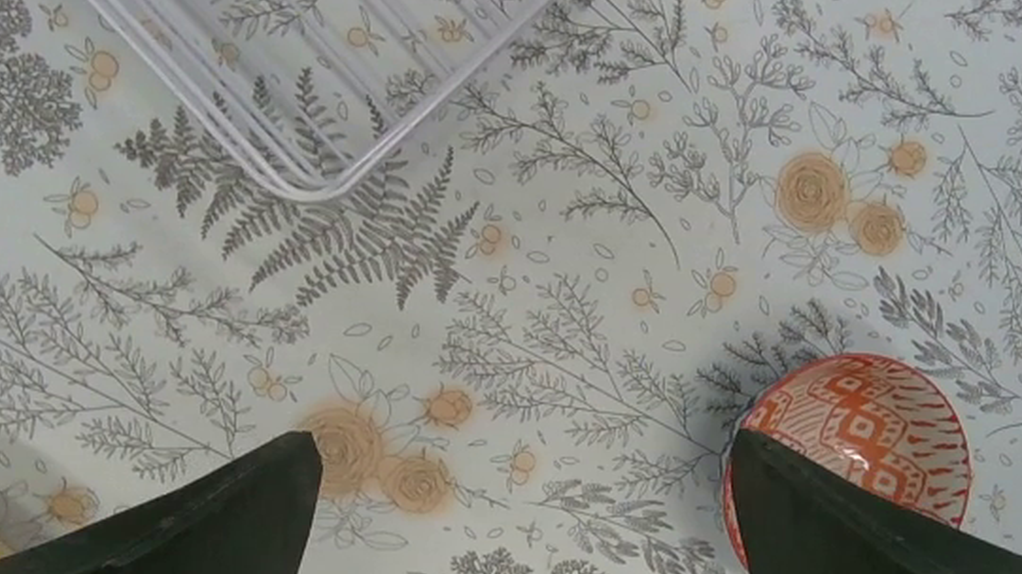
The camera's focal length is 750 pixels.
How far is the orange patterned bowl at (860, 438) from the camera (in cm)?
33.3
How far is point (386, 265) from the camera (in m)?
0.342
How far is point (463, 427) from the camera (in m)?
0.353
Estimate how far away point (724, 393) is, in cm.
37.2
